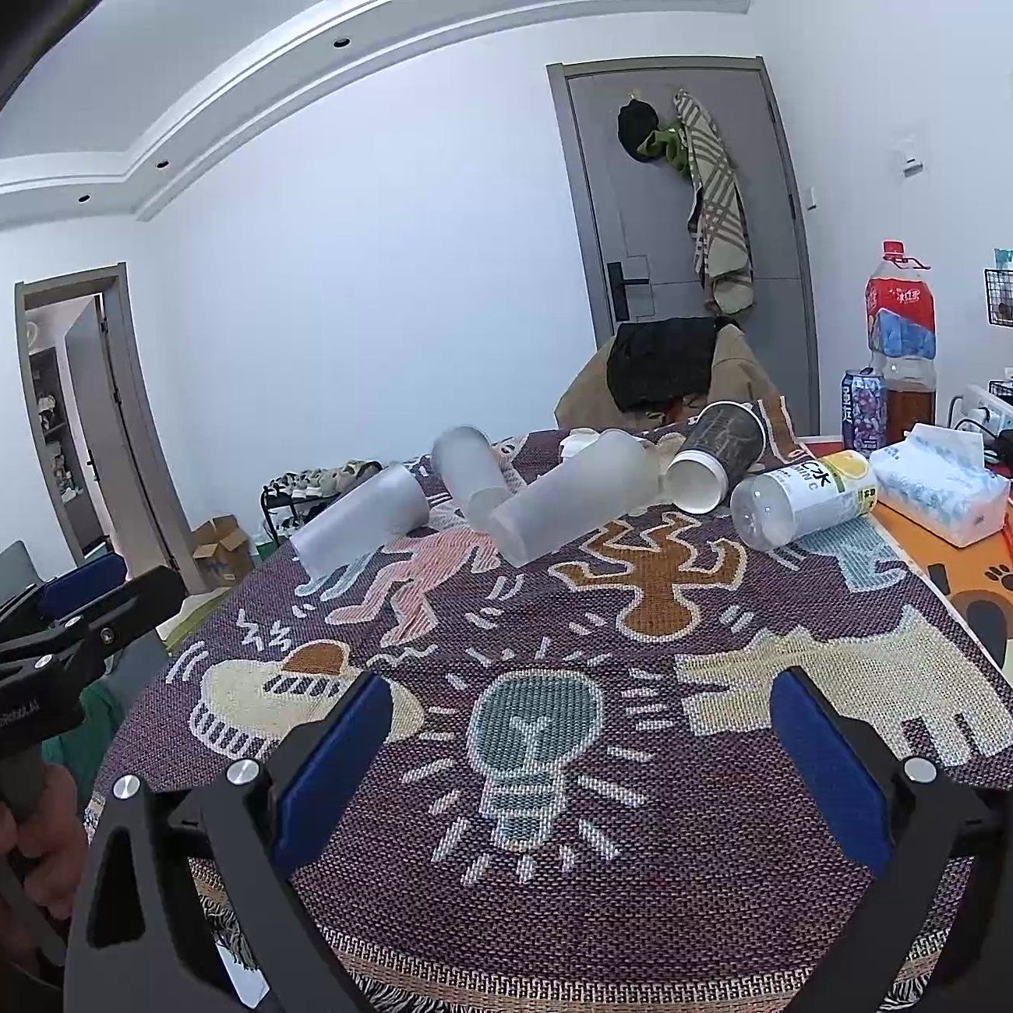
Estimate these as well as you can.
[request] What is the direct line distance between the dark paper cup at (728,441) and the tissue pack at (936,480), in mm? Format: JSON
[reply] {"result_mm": 215}
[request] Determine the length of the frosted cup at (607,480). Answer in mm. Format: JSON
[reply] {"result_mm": 170}
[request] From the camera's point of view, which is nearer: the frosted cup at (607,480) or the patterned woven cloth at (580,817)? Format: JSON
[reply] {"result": "patterned woven cloth"}
